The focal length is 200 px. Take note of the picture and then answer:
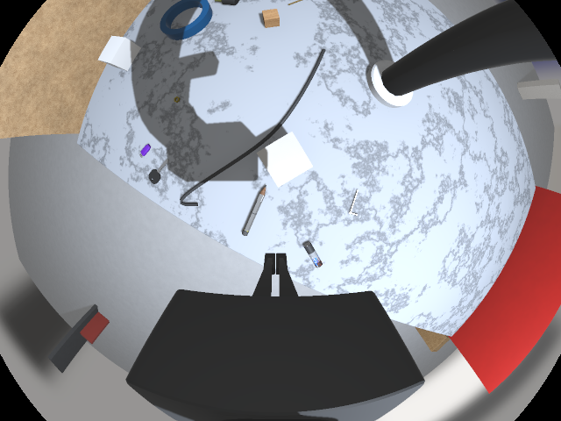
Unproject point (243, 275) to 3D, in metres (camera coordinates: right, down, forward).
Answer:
(-0.253, 0.444, 1.265)

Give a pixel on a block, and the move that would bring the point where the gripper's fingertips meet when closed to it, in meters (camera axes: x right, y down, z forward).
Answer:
[285,159], offset (0.010, -0.107, 0.082)

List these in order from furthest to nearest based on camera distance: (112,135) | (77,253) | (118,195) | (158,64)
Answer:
(77,253) → (118,195) → (112,135) → (158,64)

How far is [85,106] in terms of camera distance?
29.7 cm

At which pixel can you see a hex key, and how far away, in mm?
(352, 204), 319 mm

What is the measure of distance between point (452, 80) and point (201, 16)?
0.531m

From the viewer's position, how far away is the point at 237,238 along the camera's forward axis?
336mm

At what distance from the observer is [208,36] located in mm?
234

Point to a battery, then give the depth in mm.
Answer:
(313, 254), 332 mm

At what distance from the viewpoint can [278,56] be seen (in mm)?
253

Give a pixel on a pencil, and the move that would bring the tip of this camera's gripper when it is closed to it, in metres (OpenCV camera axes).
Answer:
[253, 211], offset (-0.039, -0.038, 0.147)

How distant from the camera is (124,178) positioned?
0.301 metres

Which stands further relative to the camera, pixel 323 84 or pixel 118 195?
pixel 118 195

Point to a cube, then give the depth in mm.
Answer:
(271, 17), 209 mm

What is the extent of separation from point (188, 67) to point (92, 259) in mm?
2094

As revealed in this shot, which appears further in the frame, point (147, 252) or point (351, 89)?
point (147, 252)

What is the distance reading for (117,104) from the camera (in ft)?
0.848

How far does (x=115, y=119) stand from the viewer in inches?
10.51

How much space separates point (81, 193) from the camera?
1.077m

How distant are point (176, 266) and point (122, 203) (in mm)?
625

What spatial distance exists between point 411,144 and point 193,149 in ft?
1.275

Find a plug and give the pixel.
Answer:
(145, 150)

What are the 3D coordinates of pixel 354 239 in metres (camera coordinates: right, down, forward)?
(0.136, 0.052, 0.341)
